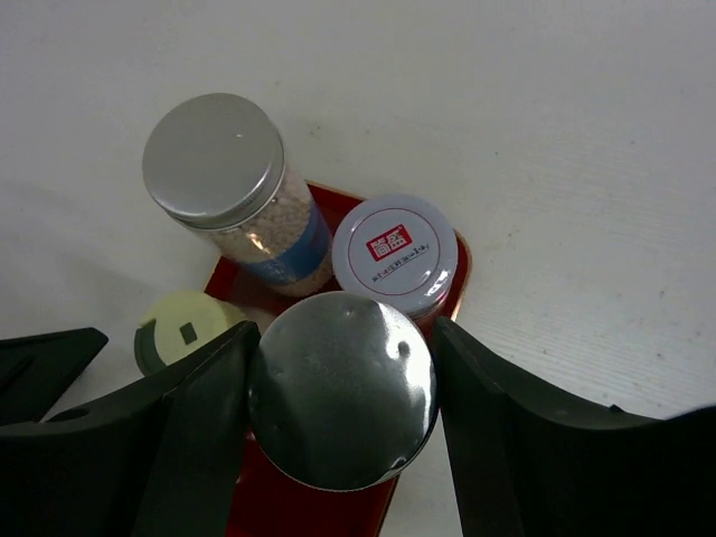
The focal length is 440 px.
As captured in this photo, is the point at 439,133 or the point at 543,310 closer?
the point at 543,310

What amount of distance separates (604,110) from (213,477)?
0.352m

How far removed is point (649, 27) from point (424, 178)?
8.42 inches

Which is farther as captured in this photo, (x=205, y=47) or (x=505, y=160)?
(x=205, y=47)

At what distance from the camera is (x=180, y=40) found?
0.395 meters

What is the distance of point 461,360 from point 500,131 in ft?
0.878

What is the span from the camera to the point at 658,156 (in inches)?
12.15

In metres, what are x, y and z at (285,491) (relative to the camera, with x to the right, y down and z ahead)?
(-0.047, 0.140, 0.279)

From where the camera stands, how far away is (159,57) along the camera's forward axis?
1.290 ft

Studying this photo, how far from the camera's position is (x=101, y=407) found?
0.254 feet

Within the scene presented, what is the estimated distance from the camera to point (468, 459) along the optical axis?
104mm

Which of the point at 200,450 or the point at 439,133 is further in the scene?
the point at 439,133

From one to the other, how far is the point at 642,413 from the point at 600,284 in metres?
0.083

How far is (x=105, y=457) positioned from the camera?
0.060 metres

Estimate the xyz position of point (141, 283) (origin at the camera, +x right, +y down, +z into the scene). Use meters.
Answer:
(-0.166, 0.008, 0.332)

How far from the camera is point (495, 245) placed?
307mm

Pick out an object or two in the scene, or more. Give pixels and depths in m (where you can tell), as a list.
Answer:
- mirror-bright metal cap (341, 392)
- pale-capped jar (395, 252): 0.210 m
- yellow-green-capped jar (185, 332): 0.202 m

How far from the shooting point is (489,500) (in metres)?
0.087
